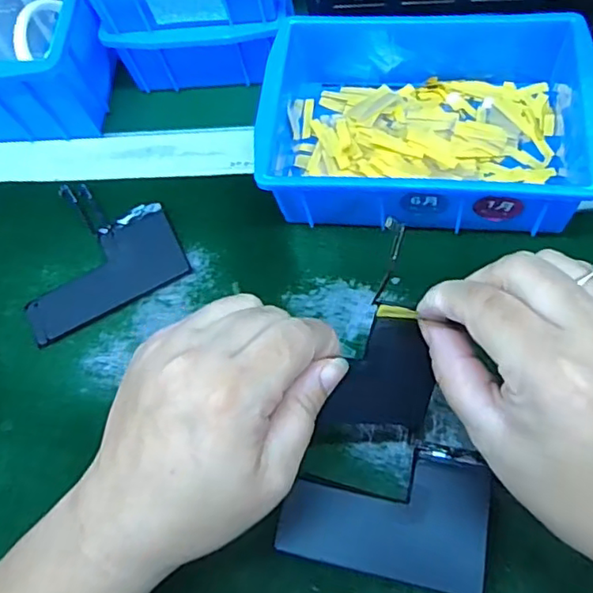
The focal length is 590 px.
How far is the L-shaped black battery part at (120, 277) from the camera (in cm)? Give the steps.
Edge pixels: (25, 312), (177, 235)
Actual size ≈ 11.4 cm
Size in pixels = sqrt((177 - 25)^2 + (312 - 235)^2) = 170 px
Depth = focal length * actual size / size in pixels = 590 * 11.4 / 170 = 39.6 cm
